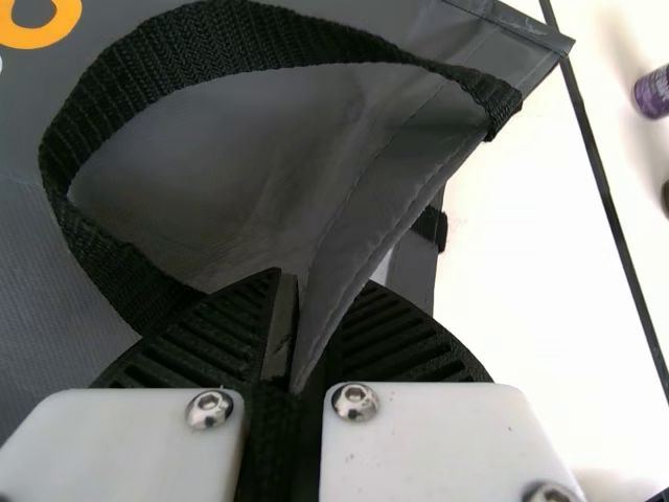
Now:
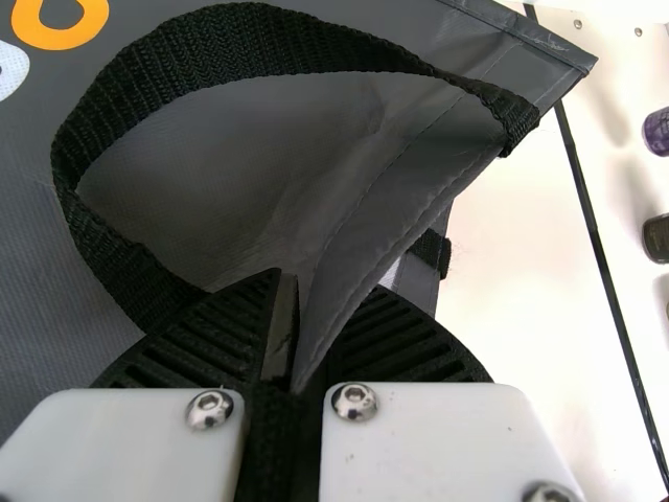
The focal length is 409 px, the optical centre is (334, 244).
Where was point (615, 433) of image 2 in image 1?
[631, 406]
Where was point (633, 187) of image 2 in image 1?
[652, 146]
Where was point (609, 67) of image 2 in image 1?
[624, 16]
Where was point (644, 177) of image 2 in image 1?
[664, 134]
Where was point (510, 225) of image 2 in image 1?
[512, 190]
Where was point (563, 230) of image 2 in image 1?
[572, 194]
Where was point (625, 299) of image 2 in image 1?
[642, 265]
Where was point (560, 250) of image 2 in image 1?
[568, 215]
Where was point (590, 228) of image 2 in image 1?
[602, 192]
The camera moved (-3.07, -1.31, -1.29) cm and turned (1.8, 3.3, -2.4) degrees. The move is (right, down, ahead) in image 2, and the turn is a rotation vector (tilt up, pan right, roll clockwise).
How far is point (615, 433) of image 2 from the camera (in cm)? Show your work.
Match in image 1: (631, 406)
Lens distortion: small
Without the rotation = (631, 406) rotated by (-1.8, -3.3, 2.4) degrees = (593, 426)
Parallax in x = 593 - 615 = -22 px
Pixels from centre = 593 - 334 = 259 px
Depth = (focal length · move right - pixels from centre · move ahead) / parallax = (409 · (-3.07) - 259 · (-1.29)) / (-22) = (-1255.63 - (-334.11)) / (-22) = -921.52 / (-22) = 41.9 cm
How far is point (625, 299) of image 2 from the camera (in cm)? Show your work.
Match in image 1: (642, 265)
Lens distortion: small
Without the rotation = (642, 265) rotated by (-1.8, -3.3, 2.4) degrees = (606, 289)
Parallax in x = 606 - 625 = -19 px
Pixels from centre = 606 - 334 = 272 px
Depth = (focal length · move right - pixels from centre · move ahead) / parallax = (409 · (-3.07) - 272 · (-1.29)) / (-19) = (-1255.63 - (-350.88)) / (-19) = -904.75 / (-19) = 47.6 cm
